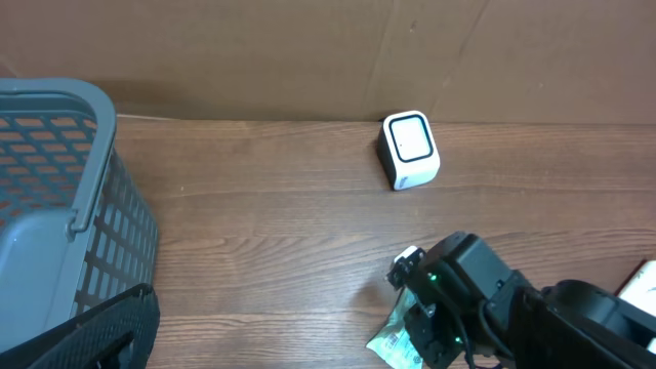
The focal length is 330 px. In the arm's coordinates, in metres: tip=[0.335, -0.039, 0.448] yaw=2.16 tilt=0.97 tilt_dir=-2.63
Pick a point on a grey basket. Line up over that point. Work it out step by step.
Grey basket: pixel (78, 227)
Spot straight below the gripper: (294, 356)
Offset right in the image ≈ -0.201 m
Offset up in the image ≈ 0.092 m
Image right, in the arm's axes = (cos(yaw), sin(yaw)) = (cos(2.16), sin(2.16)) = (-0.556, 0.831)
Image up, in the arm's axes = (-sin(yaw), cos(yaw)) = (-0.831, -0.556)
Move = offset right × image right + offset up × image up = -0.201 × (-0.556, 0.831) + 0.092 × (-0.831, -0.556) = (0.035, -0.218) m
Target = tip + move = (0.335, -0.039) + (0.035, -0.218) = (0.370, -0.257) m
Distance to move = √(0.035² + (-0.218)²) = 0.221 m
Lined up before the move (within 0.02 m)? 0.221 ≥ 0.02, so no
